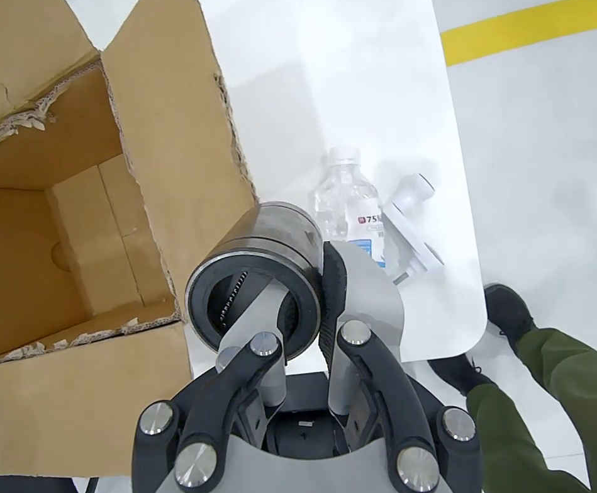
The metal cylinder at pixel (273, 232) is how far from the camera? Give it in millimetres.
122mm
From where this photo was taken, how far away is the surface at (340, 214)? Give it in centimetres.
37.1cm
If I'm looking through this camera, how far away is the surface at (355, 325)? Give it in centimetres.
8.7cm
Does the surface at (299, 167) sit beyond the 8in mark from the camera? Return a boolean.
true
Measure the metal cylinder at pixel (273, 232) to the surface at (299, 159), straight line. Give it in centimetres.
27.8cm
